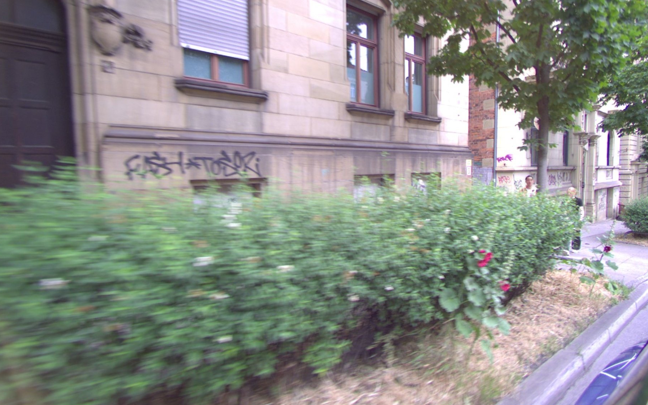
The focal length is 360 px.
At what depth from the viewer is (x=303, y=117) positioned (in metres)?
5.73

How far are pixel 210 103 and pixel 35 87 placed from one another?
6.03 feet

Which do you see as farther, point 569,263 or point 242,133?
point 569,263

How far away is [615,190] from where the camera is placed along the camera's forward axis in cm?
1993

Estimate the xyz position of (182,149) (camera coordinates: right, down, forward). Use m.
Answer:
(-1.76, -0.63, 4.42)

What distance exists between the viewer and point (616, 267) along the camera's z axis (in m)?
7.03

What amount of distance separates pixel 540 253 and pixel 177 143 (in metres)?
7.94

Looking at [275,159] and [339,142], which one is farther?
[339,142]

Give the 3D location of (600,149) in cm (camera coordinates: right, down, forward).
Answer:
(1375, -252, 1762)

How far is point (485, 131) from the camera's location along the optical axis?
11.7 metres

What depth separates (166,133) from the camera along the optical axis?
437 centimetres

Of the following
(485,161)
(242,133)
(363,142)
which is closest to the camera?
(242,133)

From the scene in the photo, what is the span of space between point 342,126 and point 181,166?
9.53 feet

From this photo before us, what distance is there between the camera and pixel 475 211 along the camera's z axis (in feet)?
8.93

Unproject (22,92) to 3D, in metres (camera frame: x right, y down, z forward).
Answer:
(-3.22, -1.13, 3.79)

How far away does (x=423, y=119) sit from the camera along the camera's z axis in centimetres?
780

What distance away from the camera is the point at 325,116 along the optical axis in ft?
19.7

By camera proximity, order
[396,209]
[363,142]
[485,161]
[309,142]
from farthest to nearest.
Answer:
[485,161], [363,142], [309,142], [396,209]

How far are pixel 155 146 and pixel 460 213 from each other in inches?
137

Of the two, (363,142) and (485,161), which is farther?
(485,161)

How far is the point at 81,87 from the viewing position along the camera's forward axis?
12.7ft

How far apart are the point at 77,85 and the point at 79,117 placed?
1.08 feet

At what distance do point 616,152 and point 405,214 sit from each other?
2347 cm
